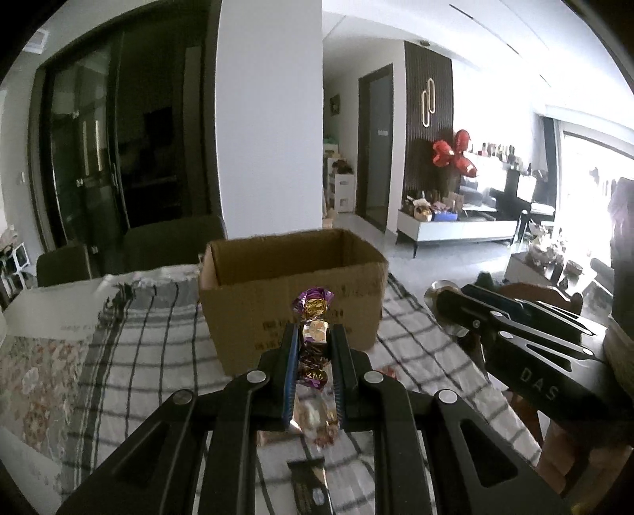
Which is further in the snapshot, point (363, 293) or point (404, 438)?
point (363, 293)

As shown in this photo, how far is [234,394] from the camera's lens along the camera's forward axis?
0.212 ft

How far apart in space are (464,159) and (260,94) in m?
2.10

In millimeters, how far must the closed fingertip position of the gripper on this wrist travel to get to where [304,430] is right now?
183

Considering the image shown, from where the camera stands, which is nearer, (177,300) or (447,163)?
(177,300)

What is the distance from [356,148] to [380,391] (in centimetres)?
370.9

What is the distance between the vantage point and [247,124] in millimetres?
1103

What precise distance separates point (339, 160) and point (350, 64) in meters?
1.58

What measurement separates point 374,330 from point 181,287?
440 mm

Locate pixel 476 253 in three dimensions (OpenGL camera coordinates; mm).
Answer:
(1908, 183, -2415)

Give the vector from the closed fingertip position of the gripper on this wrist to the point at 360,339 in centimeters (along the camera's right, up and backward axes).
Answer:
(6.8, -6.8, -21.1)

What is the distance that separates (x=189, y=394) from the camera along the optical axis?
6.2 cm

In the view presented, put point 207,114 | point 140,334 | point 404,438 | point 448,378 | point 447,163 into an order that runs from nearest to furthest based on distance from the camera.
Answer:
point 404,438 → point 448,378 → point 140,334 → point 207,114 → point 447,163

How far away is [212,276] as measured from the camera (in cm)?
34.2

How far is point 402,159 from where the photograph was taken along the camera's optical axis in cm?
223.2

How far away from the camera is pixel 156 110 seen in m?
2.10

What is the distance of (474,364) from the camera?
0.999 feet

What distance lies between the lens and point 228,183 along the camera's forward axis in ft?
4.04

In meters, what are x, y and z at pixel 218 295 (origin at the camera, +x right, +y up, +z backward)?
(-0.102, -0.028, -0.246)

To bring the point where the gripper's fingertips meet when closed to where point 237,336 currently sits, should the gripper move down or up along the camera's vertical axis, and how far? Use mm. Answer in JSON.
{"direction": "down", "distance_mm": 47}

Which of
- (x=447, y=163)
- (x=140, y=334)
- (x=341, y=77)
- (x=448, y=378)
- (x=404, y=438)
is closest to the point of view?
(x=404, y=438)

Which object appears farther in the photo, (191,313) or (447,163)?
(447,163)

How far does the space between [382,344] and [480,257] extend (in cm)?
268.4

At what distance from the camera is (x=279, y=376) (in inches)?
2.97

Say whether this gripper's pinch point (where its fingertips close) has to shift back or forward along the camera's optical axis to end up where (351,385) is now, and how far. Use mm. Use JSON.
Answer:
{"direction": "back", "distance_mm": 58}

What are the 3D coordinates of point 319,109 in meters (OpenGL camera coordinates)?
(0.028, 0.897, -1.158)

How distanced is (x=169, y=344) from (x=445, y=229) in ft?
8.14
